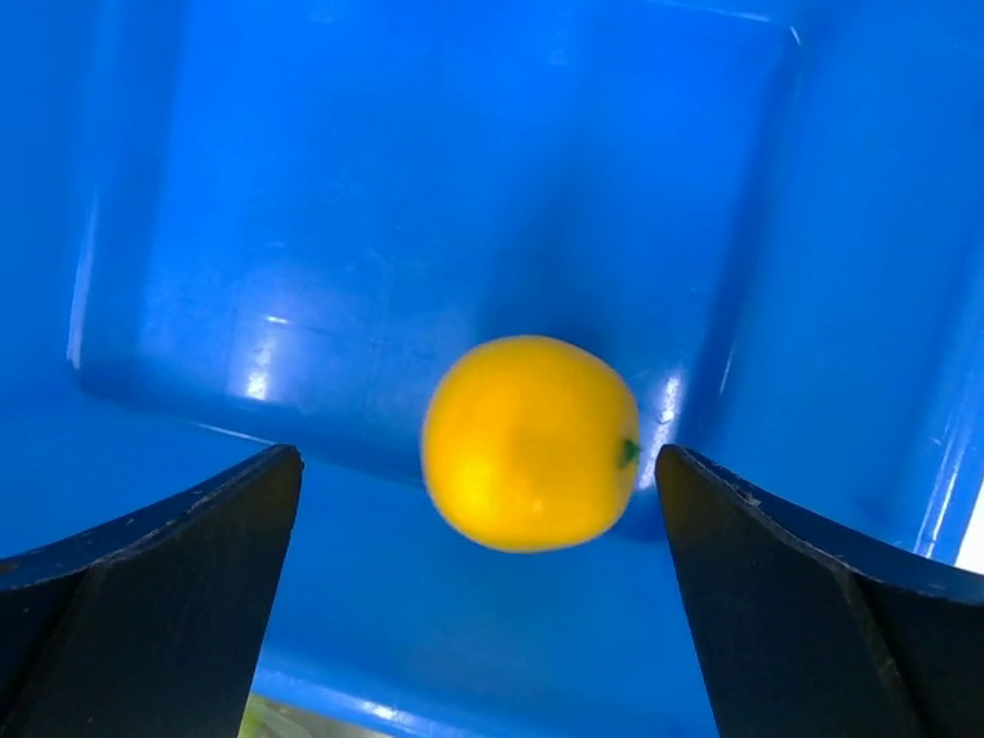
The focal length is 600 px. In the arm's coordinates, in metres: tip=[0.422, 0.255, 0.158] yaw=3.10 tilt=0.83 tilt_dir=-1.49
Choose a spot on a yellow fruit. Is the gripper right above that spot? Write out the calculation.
Yellow fruit: pixel (531, 423)
Where the gripper would land: (499, 426)
Error right in the image ≈ 0.011 m
Error up in the image ≈ 0.001 m
Image right, in the arm's axes = (cos(yaw), sin(yaw)) = (cos(3.10), sin(3.10)) = (-0.999, 0.042)
Image up, in the arm's axes = (-sin(yaw), cos(yaw)) = (-0.042, -0.999)
Move = error right · image right + error up · image up = 0.011 · (-0.999, 0.042) + 0.001 · (-0.042, -0.999) = (-0.011, -0.001) m
Goal = tip + move = (0.422, 0.255) + (-0.011, -0.001) = (0.411, 0.254) m
Distance to move = √((-0.011)² + (-0.001)²) = 0.011 m
Lined up (within 0.02 m)? 0.011 < 0.02, so yes
